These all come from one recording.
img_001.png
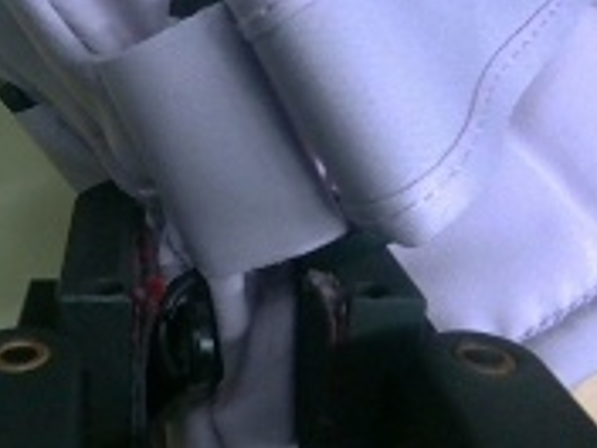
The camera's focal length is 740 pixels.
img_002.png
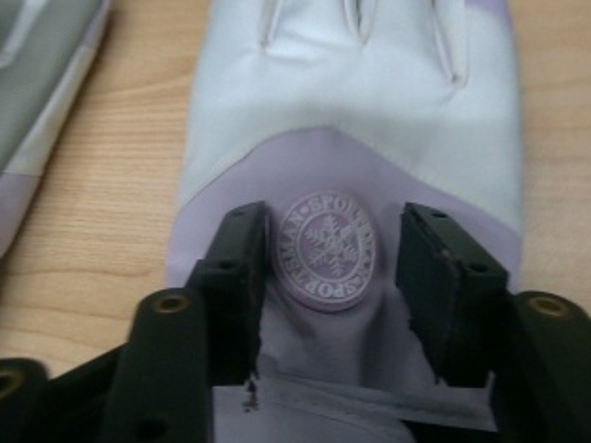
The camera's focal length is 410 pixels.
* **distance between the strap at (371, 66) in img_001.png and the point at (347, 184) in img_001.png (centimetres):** 1.2
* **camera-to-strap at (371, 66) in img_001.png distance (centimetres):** 7.5
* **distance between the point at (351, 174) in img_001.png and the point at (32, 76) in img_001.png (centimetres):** 4.1
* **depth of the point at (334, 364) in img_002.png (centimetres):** 9.0
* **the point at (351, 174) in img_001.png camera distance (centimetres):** 7.8
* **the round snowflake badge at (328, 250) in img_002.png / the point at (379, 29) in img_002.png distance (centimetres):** 6.6
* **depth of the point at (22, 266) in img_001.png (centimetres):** 18.8
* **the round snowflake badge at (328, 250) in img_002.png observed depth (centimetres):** 9.5
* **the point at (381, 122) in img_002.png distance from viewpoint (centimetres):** 10.2
